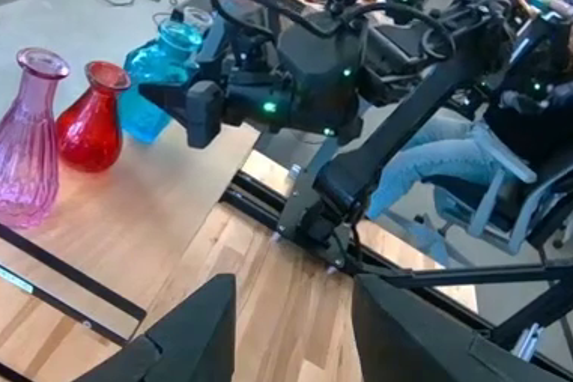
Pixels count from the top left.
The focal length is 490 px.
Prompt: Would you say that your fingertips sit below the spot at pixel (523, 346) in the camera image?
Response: No.

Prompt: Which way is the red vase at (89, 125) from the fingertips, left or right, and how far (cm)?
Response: Left by 17.3 centimetres.

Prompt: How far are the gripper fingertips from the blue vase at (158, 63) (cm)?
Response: 44.7 centimetres.

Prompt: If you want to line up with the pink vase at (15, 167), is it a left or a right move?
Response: Left.

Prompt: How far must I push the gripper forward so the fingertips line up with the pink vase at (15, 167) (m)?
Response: 0.275 metres.

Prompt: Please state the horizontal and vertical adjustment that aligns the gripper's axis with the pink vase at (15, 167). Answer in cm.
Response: Left by 20.2 centimetres / down by 4.3 centimetres.

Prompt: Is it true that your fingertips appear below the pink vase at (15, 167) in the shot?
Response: Yes.

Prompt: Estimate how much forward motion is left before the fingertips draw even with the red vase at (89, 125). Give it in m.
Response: 0.372 metres.

